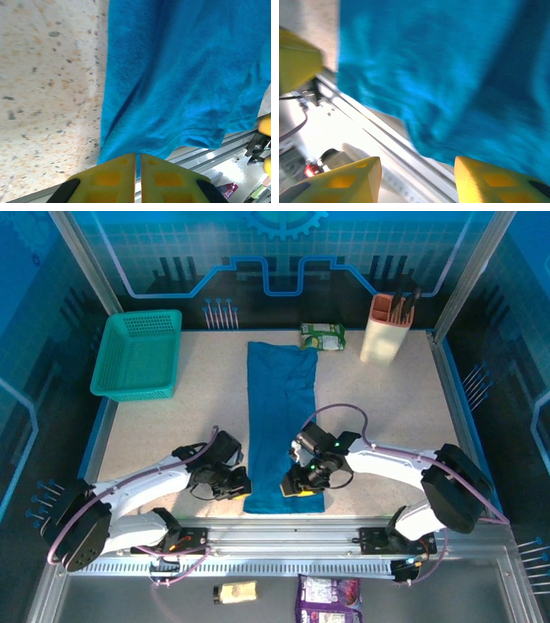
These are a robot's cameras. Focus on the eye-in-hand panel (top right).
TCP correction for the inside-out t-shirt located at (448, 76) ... 2.1 cm to the right, 4.0 cm up.
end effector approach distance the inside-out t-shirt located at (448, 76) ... 3.9 cm.
